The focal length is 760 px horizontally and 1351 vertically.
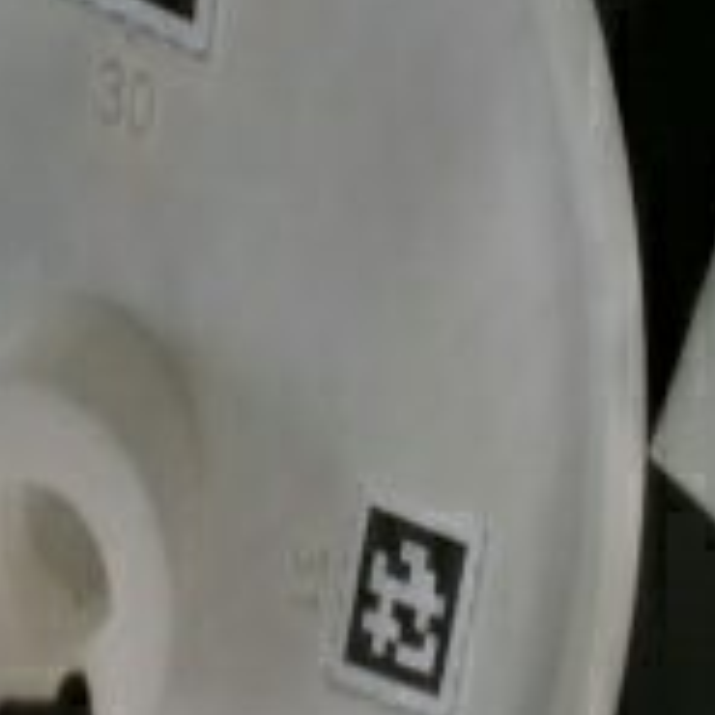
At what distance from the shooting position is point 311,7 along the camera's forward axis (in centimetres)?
12.9

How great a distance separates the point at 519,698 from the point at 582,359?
44 millimetres

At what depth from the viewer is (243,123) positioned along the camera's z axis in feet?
0.436

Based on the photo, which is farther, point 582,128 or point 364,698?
point 364,698

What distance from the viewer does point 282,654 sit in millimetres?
154

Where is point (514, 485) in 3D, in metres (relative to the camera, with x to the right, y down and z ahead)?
(0.031, 0.014, 0.149)

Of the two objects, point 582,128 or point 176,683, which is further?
point 176,683

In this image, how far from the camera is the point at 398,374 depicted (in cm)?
14.4

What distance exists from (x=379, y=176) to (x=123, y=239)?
46 millimetres

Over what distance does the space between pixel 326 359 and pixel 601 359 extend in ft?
0.163

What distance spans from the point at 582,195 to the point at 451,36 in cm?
2.7

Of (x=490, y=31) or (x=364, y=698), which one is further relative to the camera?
(x=364, y=698)

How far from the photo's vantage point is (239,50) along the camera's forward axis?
13.0 cm

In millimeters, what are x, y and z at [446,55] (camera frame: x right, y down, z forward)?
(15, -29, 132)

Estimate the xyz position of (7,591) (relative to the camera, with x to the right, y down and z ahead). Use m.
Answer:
(-0.061, 0.023, 0.135)

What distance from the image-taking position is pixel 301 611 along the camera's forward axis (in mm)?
153

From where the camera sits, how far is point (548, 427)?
0.479 ft

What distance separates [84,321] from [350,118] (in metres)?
0.051

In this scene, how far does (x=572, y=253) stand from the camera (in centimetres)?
13.7

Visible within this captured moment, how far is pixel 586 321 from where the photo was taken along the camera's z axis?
13.8 centimetres

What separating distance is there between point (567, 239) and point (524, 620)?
0.046 metres
